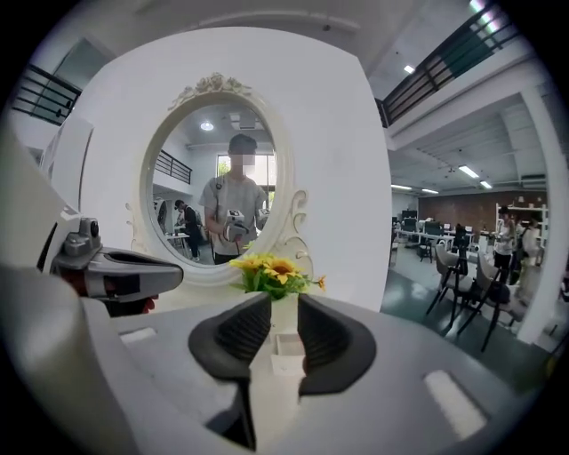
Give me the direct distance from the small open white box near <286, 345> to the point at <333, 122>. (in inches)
About 26.8 inches

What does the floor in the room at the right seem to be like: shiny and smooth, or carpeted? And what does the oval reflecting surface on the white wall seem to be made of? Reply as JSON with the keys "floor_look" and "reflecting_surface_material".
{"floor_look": "shiny and smooth", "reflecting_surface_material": "glass"}

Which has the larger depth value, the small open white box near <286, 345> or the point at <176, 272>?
The small open white box near <286, 345>

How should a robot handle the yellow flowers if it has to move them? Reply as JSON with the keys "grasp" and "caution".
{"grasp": "hold the base or container beneath the blooms gently", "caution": "avoid squeezing or bending the petals and stems"}

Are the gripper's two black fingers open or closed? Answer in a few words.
Open, with a gap between them

